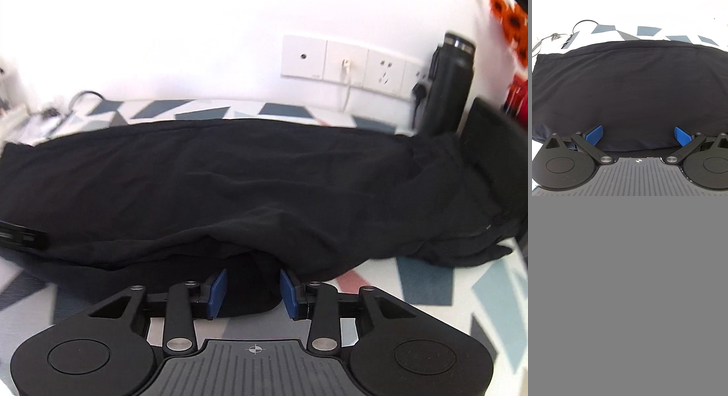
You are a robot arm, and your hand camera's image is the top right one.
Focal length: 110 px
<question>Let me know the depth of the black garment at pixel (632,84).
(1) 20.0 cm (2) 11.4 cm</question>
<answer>1</answer>
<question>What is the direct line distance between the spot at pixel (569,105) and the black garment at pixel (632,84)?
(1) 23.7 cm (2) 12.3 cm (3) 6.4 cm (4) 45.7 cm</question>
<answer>2</answer>
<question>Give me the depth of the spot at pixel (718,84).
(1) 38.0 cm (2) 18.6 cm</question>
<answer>2</answer>
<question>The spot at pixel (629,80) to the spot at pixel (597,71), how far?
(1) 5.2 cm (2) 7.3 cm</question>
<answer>2</answer>
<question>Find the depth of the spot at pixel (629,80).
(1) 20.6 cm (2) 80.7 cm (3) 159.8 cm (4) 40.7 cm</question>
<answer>1</answer>
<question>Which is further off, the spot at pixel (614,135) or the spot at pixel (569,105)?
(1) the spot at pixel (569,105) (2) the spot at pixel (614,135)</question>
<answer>1</answer>
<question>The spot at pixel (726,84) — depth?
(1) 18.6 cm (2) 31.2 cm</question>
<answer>1</answer>
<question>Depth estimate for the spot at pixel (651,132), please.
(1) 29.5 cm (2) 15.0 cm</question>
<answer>2</answer>
